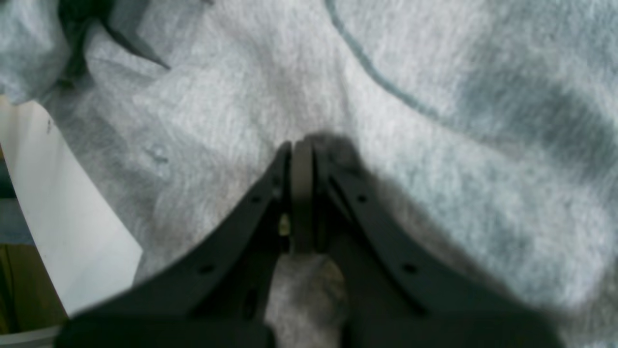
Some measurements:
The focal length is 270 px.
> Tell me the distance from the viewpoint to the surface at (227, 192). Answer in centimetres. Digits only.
13.1
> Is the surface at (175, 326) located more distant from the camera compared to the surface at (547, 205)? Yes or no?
no
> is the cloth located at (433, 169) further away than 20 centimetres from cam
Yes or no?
no
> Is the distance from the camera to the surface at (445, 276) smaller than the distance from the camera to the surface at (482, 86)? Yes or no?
yes
